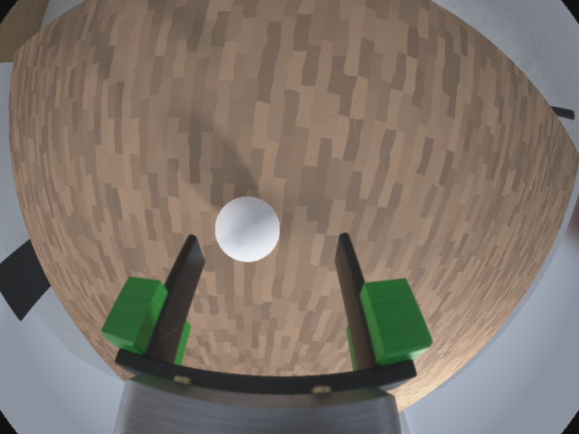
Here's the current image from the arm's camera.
Input: Quick one: depth of the ball at 247,229?
Output: 4.4 inches
Input: Range to the spot at pixel 216,137?
Output: 4.9 inches
Input: what depth is the spot at pixel 216,282 at
Output: 6.9 inches
Input: I want to know how far the spot at pixel 156,26 is from the camera.
Output: 3.4 inches
Input: distance from camera to the spot at pixel 280,125?
Output: 4.9 inches
Input: From this vantage point, how far off is the spot at pixel 148,80?
Output: 4.1 inches
Input: Checking: how far is the spot at pixel 105,343 from my camera right now?
Output: 9.8 inches
